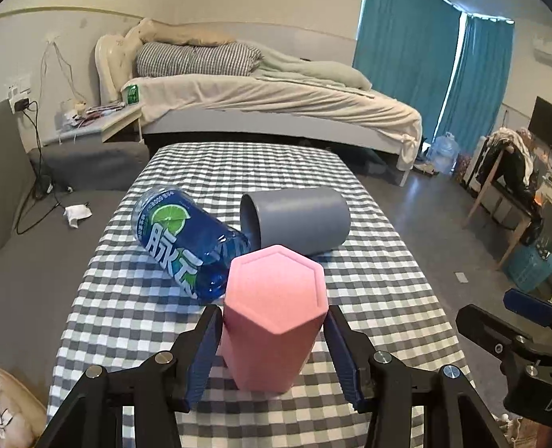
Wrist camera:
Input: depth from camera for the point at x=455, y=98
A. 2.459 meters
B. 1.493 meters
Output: A.
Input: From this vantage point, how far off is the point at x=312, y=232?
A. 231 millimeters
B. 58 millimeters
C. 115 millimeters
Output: A.
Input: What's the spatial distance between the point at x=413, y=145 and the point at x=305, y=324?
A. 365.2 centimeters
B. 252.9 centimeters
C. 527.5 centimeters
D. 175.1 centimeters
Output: D.
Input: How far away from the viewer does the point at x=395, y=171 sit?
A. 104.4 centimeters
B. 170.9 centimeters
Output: B.
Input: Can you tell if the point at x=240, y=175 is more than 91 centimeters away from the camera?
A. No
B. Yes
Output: A.
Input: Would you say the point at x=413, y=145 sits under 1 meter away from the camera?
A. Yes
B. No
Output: B.
